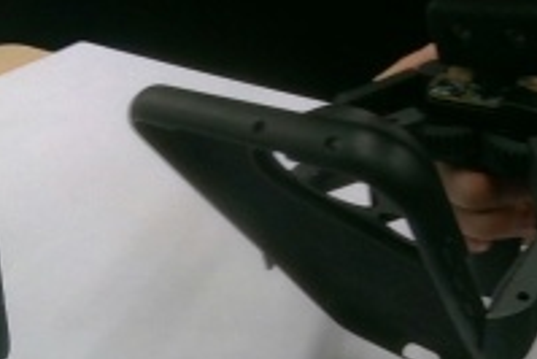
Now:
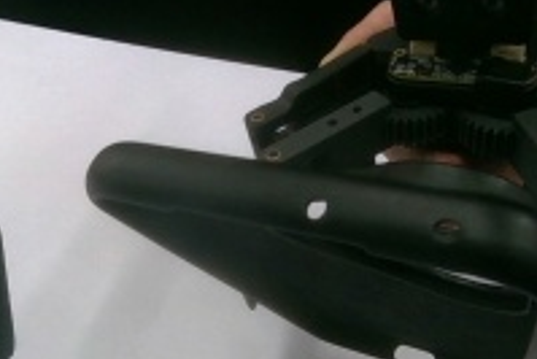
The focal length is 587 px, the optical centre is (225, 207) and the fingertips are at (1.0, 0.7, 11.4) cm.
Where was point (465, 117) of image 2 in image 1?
[487, 137]
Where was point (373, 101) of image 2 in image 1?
[409, 115]
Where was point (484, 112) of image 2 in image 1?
[504, 134]
